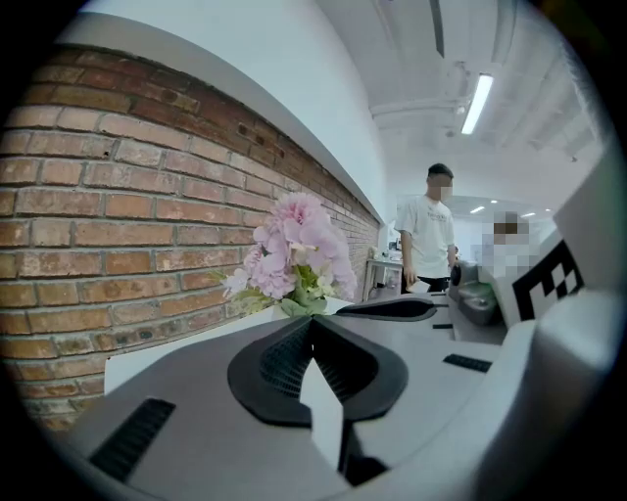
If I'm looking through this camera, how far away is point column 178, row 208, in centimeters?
27.4 cm.
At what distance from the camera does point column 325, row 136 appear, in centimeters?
54.6 cm.
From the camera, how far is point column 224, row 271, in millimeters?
395 mm.
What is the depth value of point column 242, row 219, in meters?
0.433 m.
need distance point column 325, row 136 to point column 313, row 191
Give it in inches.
11.0 in.
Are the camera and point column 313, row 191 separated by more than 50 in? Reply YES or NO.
NO.
